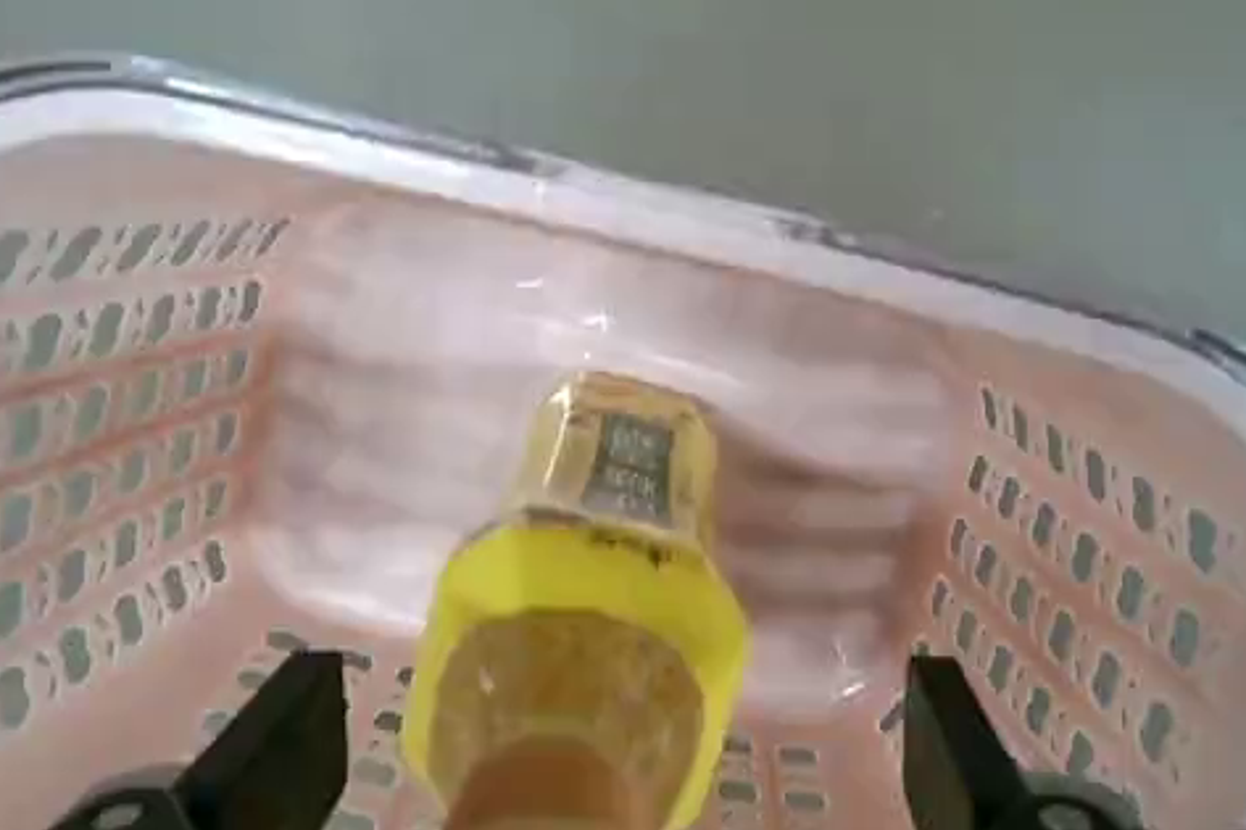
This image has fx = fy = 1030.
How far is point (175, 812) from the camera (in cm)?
10.1
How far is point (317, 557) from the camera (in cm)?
35.7
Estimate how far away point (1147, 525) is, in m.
0.234
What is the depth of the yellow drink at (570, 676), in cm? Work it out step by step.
Actual span ≈ 5.8 cm
Endpoints: (421, 634), (728, 721)
Apparent span = sqrt((728 - 421)^2 + (721 - 634)^2) = 319 px
Depth = focal length * actual span / apparent span = 1030 * 5.8 / 319 = 18.7 cm
